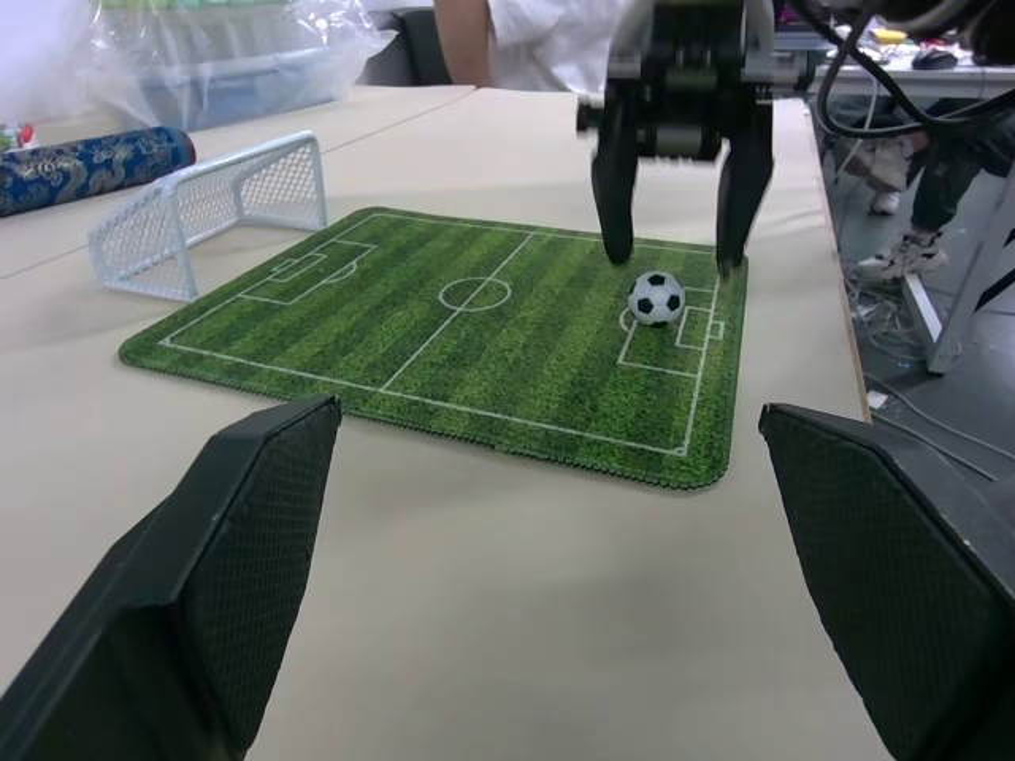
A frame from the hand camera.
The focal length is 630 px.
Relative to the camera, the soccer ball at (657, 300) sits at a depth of 25.5 cm.
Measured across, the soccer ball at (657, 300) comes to 2.3 cm.
